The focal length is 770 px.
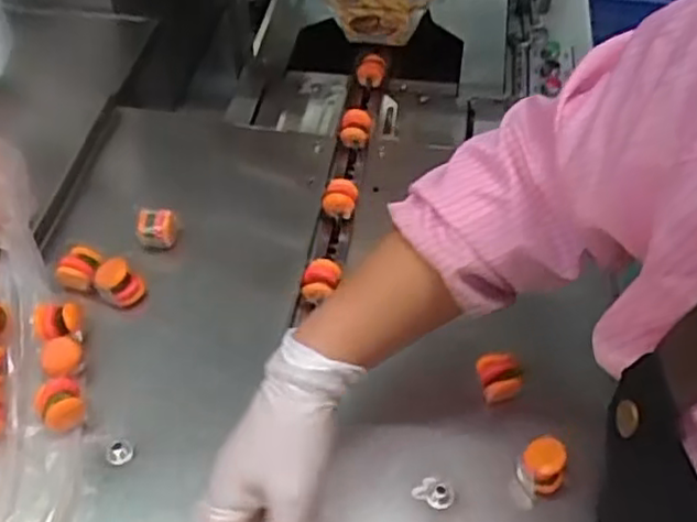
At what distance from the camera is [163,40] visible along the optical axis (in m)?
0.969

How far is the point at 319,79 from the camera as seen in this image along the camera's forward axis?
34.32 inches

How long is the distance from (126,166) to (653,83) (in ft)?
2.218

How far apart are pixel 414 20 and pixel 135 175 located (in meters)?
0.366

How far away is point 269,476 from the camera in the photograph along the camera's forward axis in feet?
1.442

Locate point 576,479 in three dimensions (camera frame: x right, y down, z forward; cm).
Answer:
(16.4, 15.7, 54.7)

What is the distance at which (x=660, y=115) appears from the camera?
1.074 ft

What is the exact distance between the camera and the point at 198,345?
0.643 metres

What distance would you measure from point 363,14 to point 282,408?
0.503 meters

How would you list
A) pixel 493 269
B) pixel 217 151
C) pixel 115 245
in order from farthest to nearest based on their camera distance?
pixel 115 245
pixel 217 151
pixel 493 269

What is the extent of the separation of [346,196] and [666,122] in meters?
0.414

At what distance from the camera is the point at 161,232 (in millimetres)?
660

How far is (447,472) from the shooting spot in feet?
1.814

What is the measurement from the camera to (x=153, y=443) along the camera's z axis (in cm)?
57.0

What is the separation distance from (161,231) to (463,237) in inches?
11.94

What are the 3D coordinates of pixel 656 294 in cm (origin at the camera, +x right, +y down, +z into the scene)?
(12.4, 1.4, 30.4)

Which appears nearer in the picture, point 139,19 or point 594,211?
point 594,211

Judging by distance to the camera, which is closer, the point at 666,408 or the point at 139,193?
the point at 666,408

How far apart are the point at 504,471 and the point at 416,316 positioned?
16.1 centimetres

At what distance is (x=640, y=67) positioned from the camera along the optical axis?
352mm

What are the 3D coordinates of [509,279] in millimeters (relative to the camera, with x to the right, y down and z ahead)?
(103, 12, 485)

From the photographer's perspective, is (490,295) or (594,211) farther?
(490,295)

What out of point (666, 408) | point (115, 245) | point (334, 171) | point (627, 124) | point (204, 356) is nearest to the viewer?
point (666, 408)
